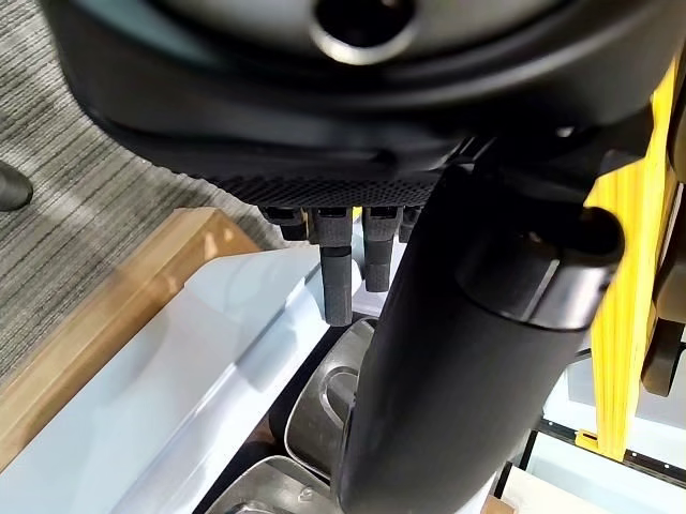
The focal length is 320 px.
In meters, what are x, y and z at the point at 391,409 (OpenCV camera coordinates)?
(0.007, 0.029, 0.069)

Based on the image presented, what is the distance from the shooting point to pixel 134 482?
176mm

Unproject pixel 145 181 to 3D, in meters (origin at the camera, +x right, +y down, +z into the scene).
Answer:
(-0.354, -0.152, 0.535)

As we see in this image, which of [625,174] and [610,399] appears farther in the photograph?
[610,399]

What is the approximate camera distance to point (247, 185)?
0.081m

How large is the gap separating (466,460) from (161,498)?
0.551 ft

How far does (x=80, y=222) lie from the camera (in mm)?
494

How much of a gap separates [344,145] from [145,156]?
0.037m

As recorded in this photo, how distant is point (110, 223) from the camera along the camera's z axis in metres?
0.517

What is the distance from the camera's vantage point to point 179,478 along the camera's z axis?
16.9cm

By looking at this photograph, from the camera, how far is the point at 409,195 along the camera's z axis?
0.276 feet

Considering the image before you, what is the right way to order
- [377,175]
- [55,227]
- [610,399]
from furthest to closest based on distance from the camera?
[610,399], [55,227], [377,175]

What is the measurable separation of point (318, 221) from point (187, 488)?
15.1 centimetres

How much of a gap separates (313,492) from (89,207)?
522mm

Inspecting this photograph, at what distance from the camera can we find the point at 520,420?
0.216 feet

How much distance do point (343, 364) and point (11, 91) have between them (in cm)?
58.3

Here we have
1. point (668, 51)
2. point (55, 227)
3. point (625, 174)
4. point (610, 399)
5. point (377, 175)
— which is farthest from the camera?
point (610, 399)

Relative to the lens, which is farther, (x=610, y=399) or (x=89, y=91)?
(x=610, y=399)

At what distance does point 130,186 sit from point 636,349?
0.792 m

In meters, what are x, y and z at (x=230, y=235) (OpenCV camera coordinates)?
(-0.188, -0.056, 0.475)

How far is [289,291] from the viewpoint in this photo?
0.691 ft

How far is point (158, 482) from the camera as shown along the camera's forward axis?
16.9 cm

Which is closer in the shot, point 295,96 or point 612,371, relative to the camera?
point 295,96
